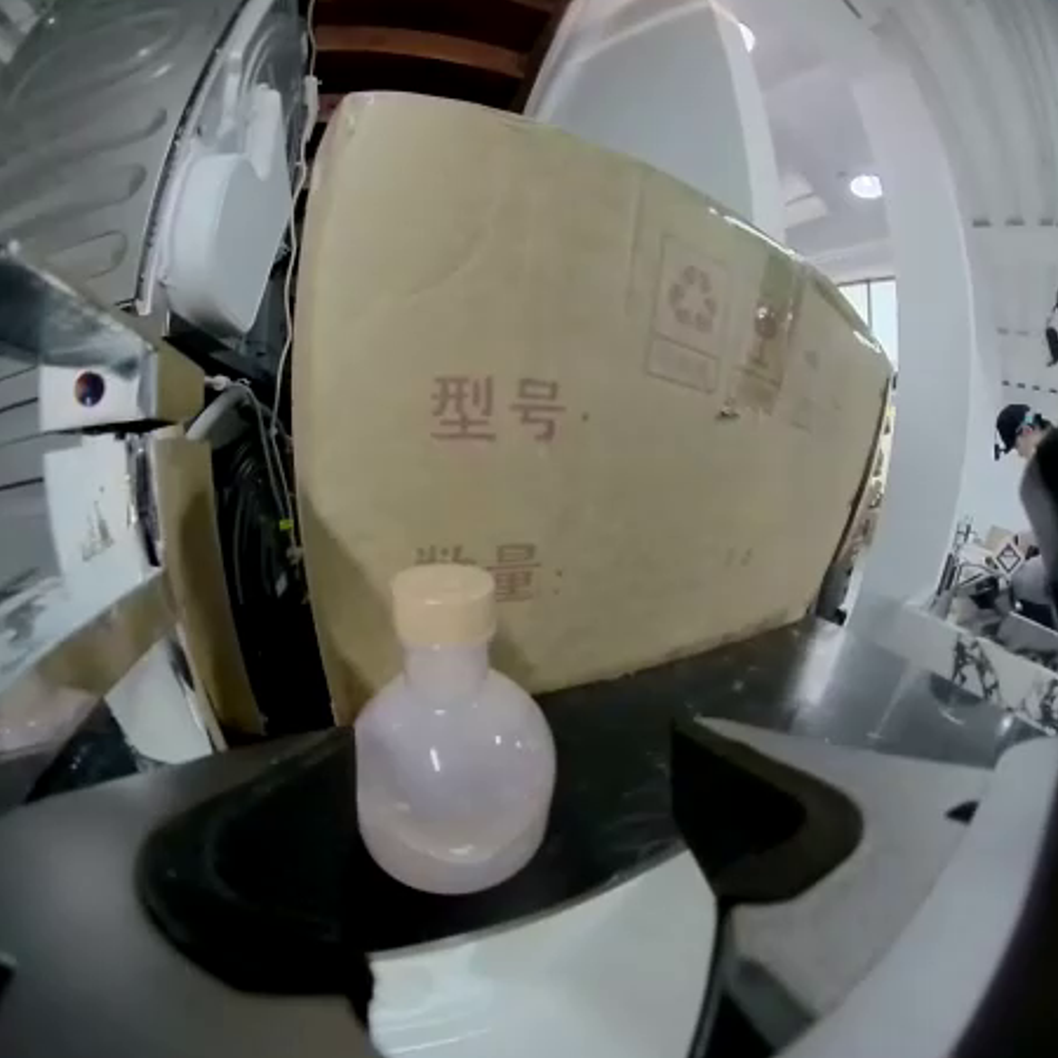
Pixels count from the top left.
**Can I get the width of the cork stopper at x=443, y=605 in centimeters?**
2.8 cm

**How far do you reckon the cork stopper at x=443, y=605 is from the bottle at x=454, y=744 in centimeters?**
3.5 cm

